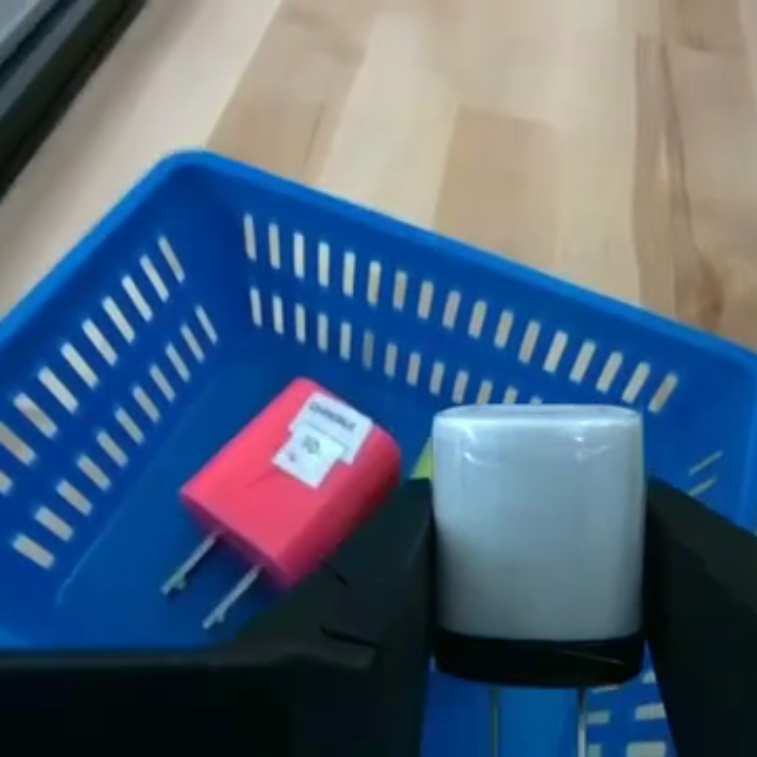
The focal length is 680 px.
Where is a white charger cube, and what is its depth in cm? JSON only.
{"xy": [537, 518], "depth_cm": 8.4}
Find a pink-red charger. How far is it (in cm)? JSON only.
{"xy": [282, 488], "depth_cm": 14.5}
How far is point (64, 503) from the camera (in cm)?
15.4
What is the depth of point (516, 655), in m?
0.083
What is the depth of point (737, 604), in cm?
6.9
